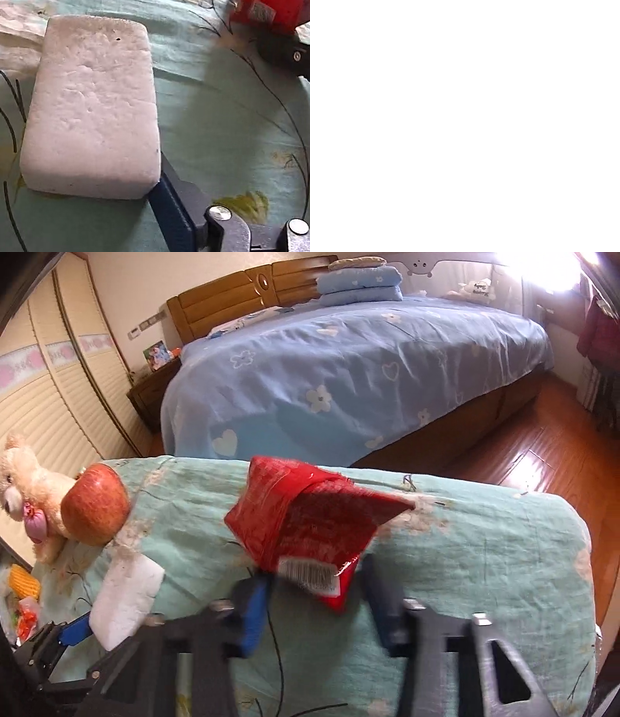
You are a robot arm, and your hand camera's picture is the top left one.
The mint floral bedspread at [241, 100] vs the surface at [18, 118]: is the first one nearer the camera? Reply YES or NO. NO
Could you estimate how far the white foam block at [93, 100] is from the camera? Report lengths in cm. 10.4 centimetres
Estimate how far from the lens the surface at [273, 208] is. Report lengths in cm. 14.2 centimetres
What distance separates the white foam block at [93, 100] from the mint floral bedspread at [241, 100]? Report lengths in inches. 3.9 inches
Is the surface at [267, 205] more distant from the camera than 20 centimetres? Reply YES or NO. NO
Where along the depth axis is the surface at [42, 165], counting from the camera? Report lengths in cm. 8.9 centimetres
